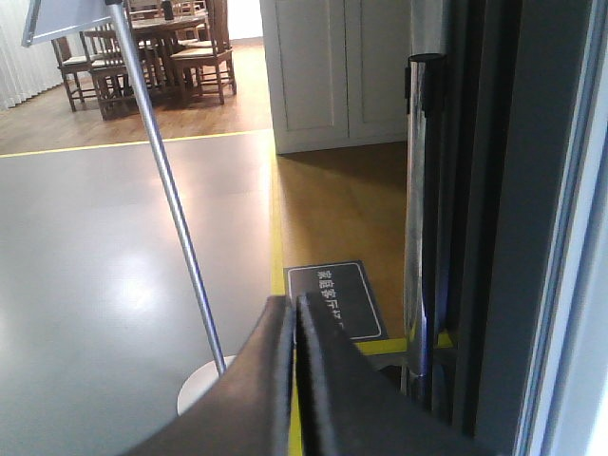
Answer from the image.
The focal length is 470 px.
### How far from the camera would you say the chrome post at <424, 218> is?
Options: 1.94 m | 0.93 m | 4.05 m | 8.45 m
0.93 m

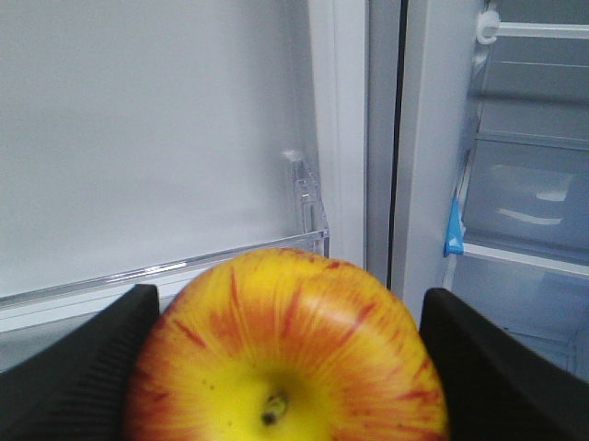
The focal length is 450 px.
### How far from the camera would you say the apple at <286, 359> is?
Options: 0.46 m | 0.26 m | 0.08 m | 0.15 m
0.08 m

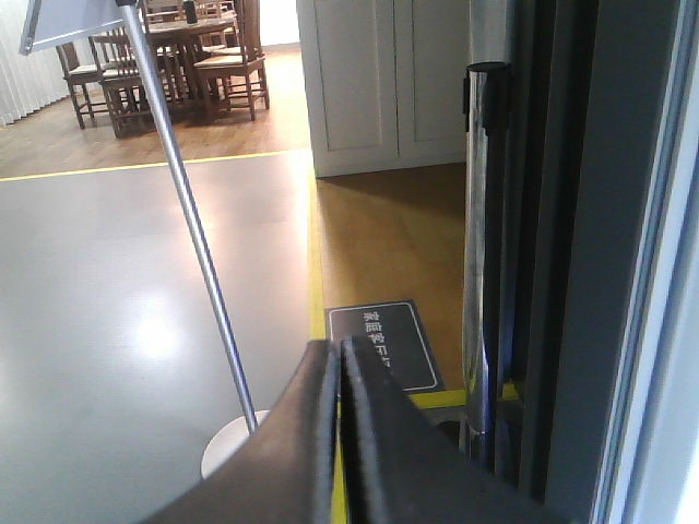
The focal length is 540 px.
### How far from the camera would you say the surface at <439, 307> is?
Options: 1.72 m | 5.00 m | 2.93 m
1.72 m

